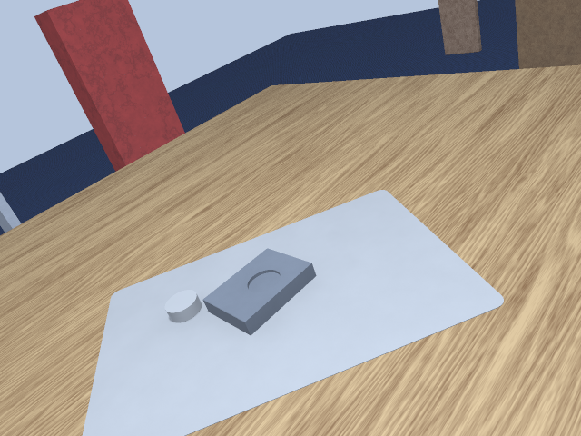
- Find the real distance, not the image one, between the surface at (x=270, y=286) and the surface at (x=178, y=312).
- 0.095 metres
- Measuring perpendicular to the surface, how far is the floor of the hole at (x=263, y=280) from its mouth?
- 0.003 metres
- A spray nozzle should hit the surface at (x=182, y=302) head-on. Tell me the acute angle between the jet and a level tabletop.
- 90 deg
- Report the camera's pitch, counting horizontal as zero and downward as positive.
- 28 deg
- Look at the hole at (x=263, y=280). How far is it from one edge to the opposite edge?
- 0.034 metres
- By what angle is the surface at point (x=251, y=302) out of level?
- 0 deg
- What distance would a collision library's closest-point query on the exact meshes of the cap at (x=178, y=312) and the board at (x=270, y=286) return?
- 0.012 metres
